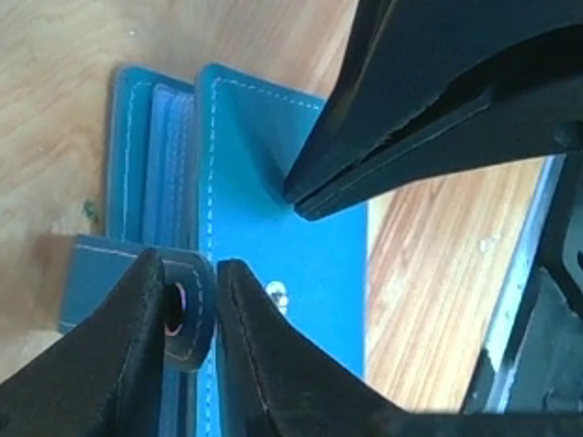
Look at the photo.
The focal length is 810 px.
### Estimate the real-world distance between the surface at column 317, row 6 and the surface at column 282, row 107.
~63 mm

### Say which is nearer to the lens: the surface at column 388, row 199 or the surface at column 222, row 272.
the surface at column 222, row 272

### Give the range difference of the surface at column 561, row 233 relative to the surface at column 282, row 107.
~140 mm

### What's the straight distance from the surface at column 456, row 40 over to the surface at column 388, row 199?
~145 mm

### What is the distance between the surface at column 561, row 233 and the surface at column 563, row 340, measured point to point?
~45 mm

